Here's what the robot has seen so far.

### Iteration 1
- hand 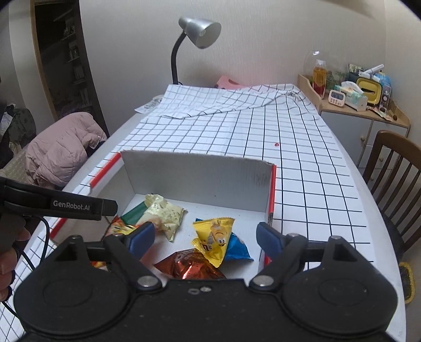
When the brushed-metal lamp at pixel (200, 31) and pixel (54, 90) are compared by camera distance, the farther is pixel (54, 90).

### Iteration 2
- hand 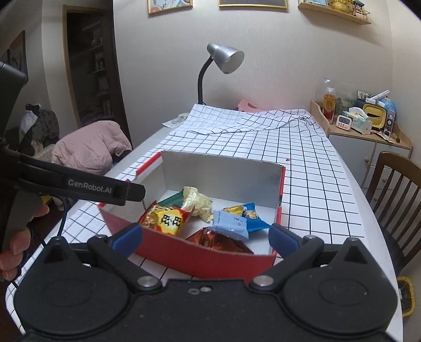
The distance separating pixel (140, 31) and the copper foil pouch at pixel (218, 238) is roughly 131.5 centimetres.

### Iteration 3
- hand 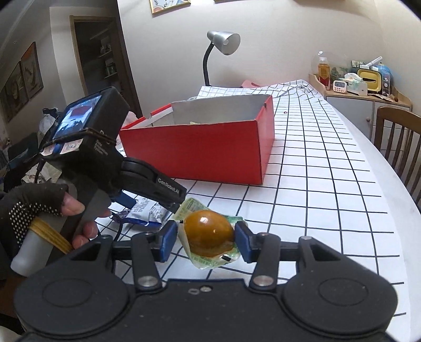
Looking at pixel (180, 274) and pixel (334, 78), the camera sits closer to pixel (180, 274).
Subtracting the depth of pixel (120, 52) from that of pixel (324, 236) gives -208.6 centimetres.

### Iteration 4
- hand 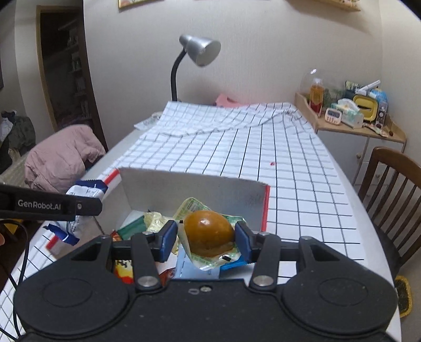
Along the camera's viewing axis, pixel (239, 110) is 84.2 centimetres out.
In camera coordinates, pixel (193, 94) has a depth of 102.7 centimetres.
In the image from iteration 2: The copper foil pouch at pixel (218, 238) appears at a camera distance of 28.4 centimetres.

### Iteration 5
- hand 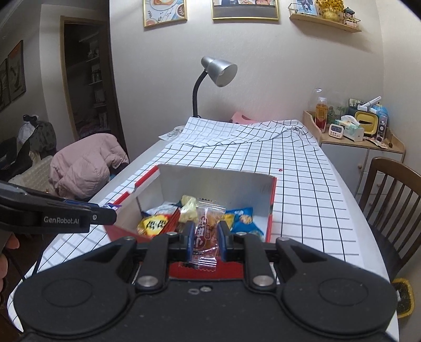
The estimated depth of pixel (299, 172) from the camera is 59.3 centimetres.
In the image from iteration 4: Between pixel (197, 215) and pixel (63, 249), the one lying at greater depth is pixel (63, 249).
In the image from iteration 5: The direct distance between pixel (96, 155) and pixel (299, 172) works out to 106.5 centimetres.
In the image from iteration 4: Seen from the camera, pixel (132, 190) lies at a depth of 37.0 centimetres.
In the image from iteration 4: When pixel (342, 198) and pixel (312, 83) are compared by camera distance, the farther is pixel (312, 83).
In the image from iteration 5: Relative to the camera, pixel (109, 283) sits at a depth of 5.1 centimetres.
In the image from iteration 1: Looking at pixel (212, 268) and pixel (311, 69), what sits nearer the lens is pixel (212, 268).
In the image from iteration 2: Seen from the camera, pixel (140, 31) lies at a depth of 94.8 centimetres.
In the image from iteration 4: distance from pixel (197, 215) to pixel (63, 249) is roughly 23.7 centimetres
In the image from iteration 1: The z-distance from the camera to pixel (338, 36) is 64.3 centimetres.
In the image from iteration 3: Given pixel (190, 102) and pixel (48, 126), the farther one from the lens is pixel (48, 126).
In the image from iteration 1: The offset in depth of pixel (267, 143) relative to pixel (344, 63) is -20.9 centimetres.
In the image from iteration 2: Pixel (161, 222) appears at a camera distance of 31.6 centimetres.
